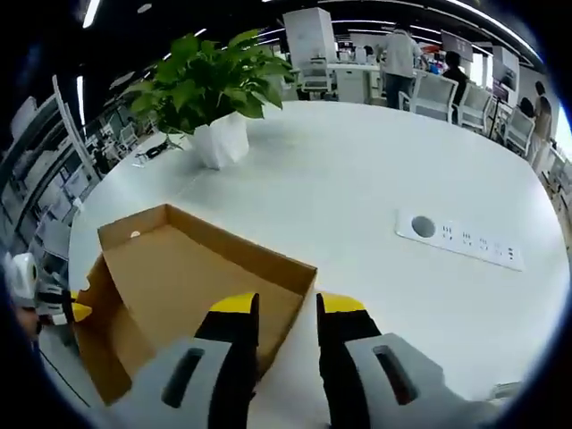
What's the depth to the white faceted pot seen at column 222, row 142 in mm? Number only.

394

What's the depth to the box seen at column 179, row 286 in mm? Number only.

187

What's the depth to the spot at column 192, row 222 in mm? Number only.

263

